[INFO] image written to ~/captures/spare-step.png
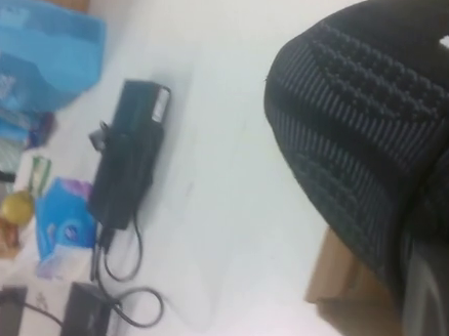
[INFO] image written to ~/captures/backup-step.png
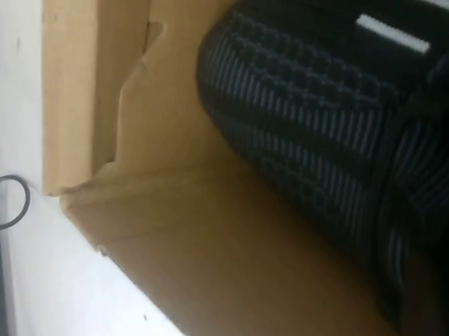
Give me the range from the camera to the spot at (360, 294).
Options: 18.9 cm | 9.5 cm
18.9 cm
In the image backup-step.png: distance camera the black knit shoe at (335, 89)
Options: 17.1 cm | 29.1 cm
17.1 cm
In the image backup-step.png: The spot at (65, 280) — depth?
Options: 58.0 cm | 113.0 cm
58.0 cm
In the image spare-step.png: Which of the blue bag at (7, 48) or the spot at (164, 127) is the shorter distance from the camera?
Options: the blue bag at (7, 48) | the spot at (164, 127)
the spot at (164, 127)
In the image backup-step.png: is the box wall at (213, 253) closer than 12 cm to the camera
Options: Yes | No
No
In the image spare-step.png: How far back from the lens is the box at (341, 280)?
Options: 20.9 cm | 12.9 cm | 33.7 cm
33.7 cm
